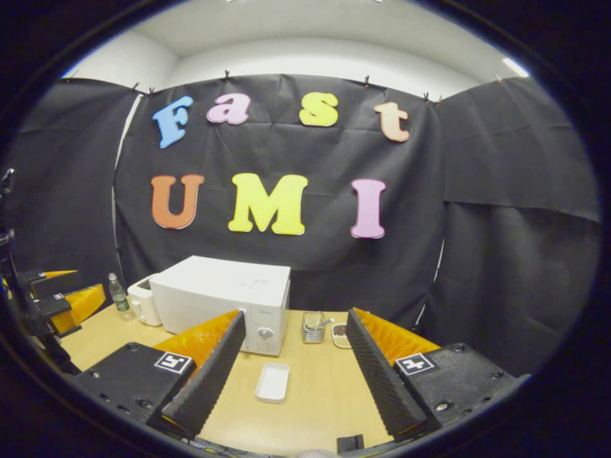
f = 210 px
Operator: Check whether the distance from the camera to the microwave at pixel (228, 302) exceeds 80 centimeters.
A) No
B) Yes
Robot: A)
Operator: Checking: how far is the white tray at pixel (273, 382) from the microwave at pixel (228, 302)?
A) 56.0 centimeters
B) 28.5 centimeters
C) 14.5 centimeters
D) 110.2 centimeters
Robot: B)
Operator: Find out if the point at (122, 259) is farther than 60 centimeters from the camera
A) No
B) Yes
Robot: B)
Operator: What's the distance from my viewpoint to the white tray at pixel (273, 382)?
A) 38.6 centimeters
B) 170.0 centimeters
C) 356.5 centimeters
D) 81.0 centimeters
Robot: A)
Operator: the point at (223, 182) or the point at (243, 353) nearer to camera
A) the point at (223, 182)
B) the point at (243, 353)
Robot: B)
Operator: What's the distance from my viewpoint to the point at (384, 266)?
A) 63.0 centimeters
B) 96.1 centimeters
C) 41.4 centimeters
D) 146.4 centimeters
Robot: B)
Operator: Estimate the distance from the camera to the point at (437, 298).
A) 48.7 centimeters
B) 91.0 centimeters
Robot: B)
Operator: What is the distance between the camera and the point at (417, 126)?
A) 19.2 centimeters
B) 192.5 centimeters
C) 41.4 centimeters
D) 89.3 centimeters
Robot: D)
